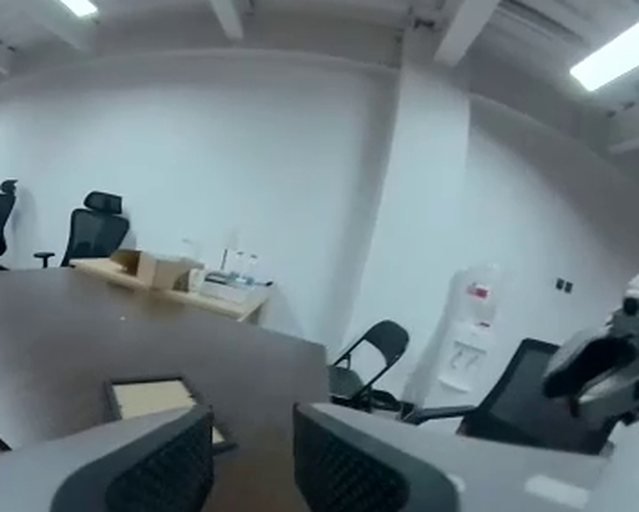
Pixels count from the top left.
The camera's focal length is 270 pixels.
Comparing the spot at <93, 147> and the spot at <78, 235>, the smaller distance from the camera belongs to the spot at <78, 235>.
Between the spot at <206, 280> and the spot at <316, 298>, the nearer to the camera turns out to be the spot at <206, 280>.
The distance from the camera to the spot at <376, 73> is 1.88 metres.
